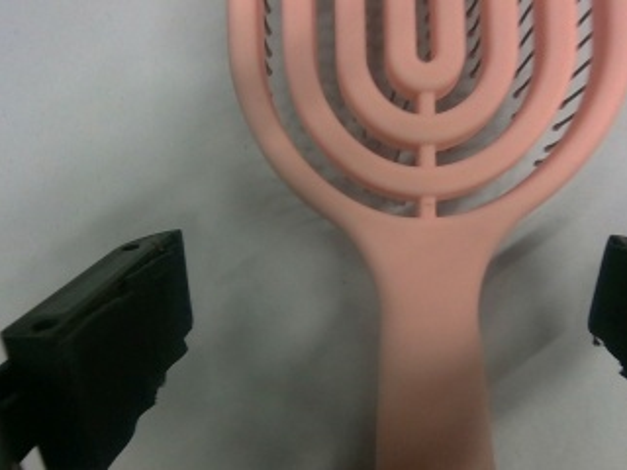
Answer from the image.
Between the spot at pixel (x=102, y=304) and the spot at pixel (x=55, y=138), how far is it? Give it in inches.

3.0in

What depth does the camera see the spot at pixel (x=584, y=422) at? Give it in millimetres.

99mm

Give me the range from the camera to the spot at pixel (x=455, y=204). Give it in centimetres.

10.4cm

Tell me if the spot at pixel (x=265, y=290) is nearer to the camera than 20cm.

yes

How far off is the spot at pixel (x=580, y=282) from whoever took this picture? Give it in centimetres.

10.1cm

